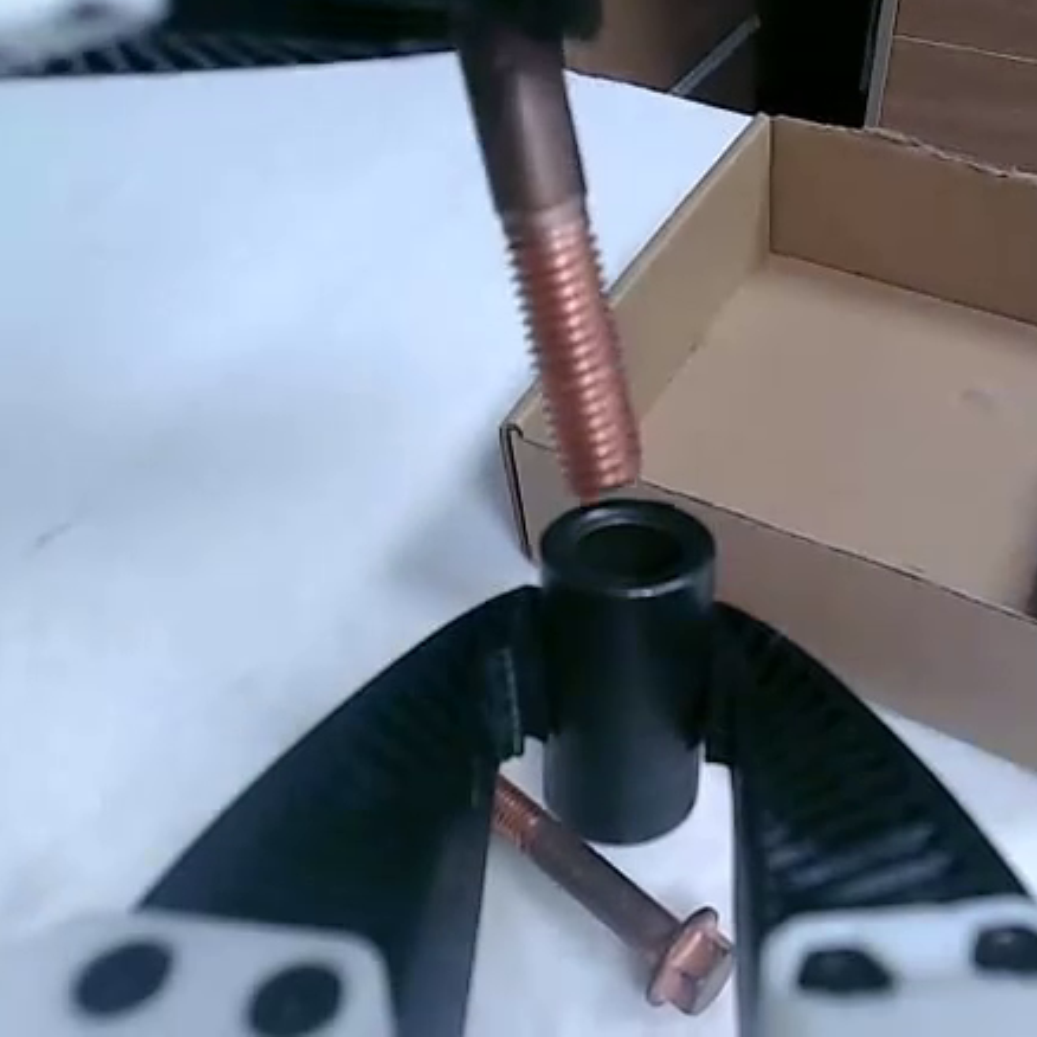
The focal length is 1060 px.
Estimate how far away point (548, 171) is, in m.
0.112
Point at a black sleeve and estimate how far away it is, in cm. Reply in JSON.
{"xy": [630, 638], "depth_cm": 11.9}
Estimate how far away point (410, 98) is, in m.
0.442
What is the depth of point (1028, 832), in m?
0.229
